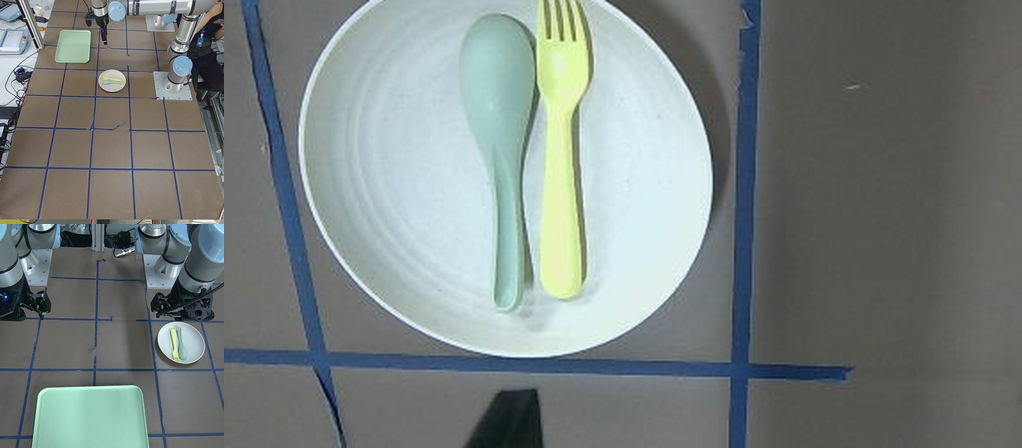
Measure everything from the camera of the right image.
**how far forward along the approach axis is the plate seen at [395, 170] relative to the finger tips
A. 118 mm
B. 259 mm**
B

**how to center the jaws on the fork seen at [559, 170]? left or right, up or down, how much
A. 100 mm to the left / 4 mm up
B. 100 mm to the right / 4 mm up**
A

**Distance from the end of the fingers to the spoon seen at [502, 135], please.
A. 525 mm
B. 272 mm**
B

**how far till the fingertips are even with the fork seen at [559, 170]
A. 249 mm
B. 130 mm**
A

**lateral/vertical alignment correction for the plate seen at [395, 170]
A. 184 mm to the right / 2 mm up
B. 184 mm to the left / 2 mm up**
B

